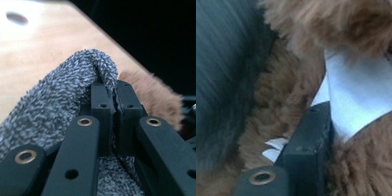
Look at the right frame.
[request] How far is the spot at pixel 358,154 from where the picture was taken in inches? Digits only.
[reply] 3.2
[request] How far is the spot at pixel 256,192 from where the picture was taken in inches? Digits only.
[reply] 2.6
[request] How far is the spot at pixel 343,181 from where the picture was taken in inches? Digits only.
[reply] 3.1
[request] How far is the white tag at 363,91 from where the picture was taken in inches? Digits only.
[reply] 3.6
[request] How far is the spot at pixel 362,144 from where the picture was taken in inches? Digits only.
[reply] 3.2
